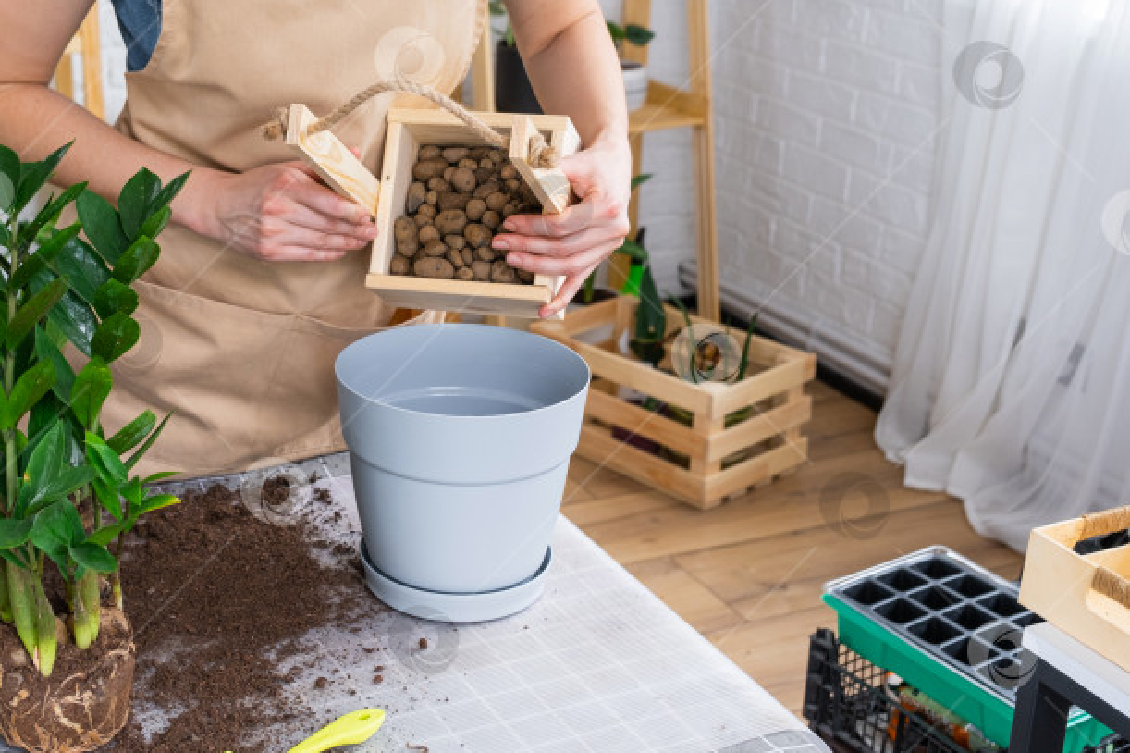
[INFO] distance camera to the wooden box with rope handle at x=398, y=176: 1.92 m
[INFO] farther of the green seedling tray and pixel x=766, y=624: pixel x=766, y=624
[INFO] the gray plastic pot at x=459, y=450 depth from viewpoint: 1.68 m
[INFO] depth reading for pixel x=651, y=687: 1.69 m
[INFO] less depth (pixel x=1101, y=213 vs pixel x=977, y=670): pixel x=977, y=670
